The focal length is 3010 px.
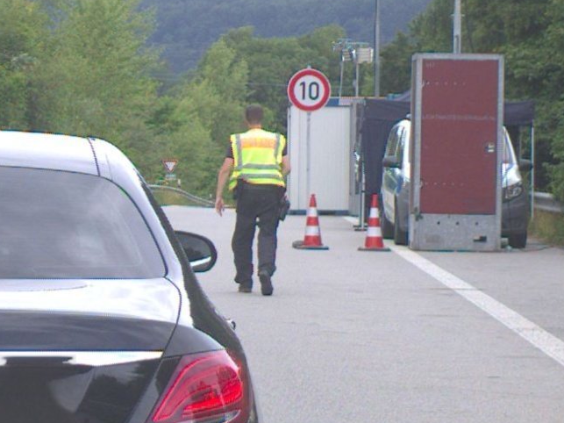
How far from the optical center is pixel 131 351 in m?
7.13

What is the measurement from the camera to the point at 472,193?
136 ft

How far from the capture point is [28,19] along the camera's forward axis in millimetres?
63521

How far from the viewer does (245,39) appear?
41.8 metres

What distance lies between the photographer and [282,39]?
41814 mm

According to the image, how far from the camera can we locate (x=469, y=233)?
41336 mm

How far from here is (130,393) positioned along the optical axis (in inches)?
278

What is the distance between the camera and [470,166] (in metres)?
41.4

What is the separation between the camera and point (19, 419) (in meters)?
7.08
